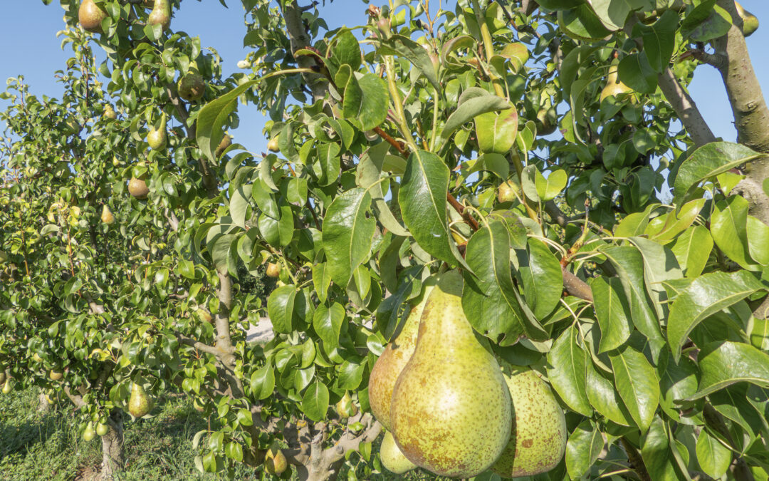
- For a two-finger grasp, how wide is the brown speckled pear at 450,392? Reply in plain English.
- Maybe 0.069 metres.
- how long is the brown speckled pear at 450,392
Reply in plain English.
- 0.121 metres or so.
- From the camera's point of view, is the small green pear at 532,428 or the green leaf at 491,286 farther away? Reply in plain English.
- The small green pear lies farther out.
